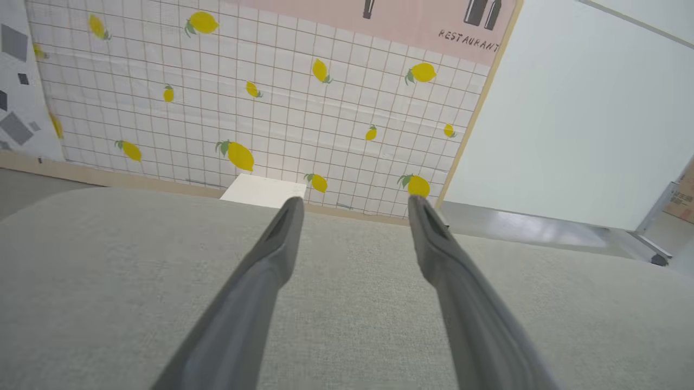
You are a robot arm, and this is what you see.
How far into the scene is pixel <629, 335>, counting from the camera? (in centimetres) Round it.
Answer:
27 cm
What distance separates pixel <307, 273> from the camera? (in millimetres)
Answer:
266 mm
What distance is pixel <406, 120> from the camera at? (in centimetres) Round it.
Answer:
78 cm
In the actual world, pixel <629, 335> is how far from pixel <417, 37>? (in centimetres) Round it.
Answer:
69 cm
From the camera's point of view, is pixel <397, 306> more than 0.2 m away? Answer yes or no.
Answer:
yes
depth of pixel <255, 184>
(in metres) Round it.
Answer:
0.81 m
